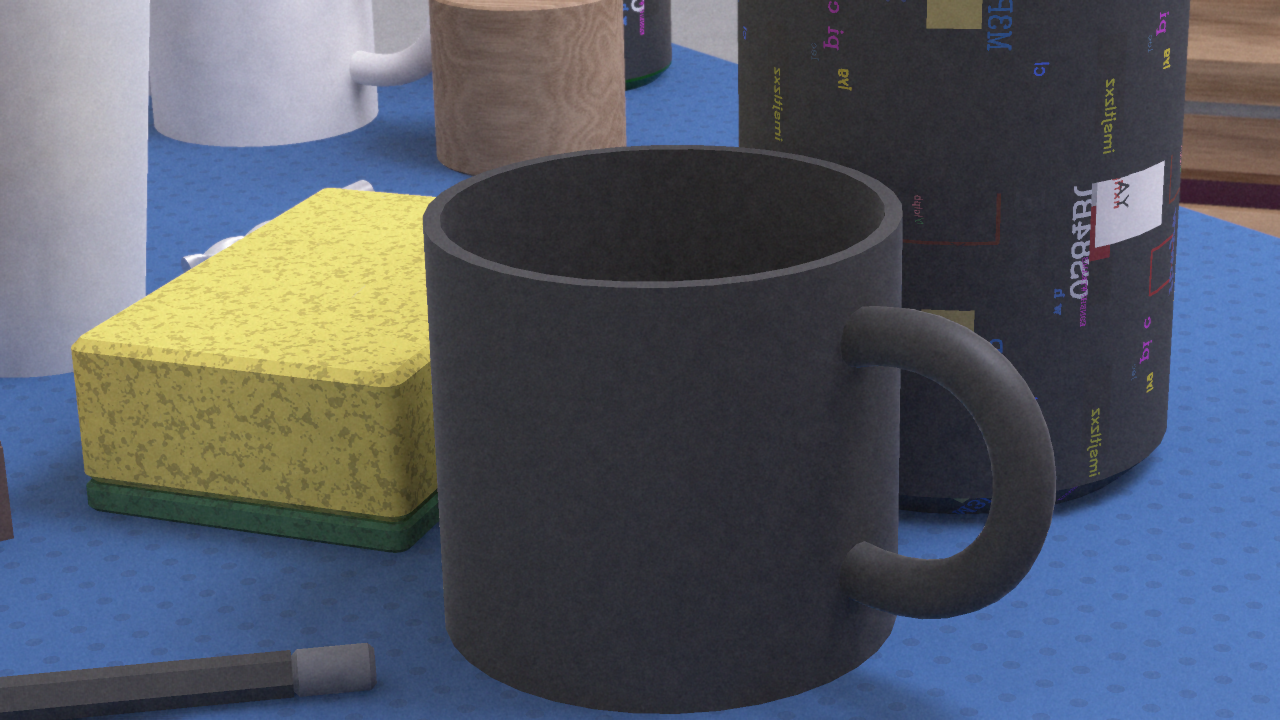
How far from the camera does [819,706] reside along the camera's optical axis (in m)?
0.418

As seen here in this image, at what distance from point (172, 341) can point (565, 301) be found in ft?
0.397

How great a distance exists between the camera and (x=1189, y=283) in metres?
0.616

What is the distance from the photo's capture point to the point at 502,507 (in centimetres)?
41.6

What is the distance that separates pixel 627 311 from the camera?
0.392 m

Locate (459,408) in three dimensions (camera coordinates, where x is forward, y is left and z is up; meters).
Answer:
(0.418, 0.030, -0.008)

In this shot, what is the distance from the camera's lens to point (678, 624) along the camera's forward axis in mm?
411

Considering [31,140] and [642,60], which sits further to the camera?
[642,60]

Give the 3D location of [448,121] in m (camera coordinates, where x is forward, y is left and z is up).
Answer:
(0.718, 0.055, 0.068)

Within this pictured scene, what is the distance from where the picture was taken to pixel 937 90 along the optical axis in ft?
1.492

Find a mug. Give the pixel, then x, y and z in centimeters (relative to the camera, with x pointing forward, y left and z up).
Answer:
(695, 427), at (39.9, -0.9, -1.1)

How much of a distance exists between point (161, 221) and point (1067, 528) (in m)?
0.302

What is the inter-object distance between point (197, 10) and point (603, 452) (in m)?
0.380

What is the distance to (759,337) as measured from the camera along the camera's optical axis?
396 mm

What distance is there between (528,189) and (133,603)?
0.346 ft

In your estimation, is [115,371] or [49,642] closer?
[49,642]

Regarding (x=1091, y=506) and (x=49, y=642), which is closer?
(x=49, y=642)

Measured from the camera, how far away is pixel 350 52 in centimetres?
76.0
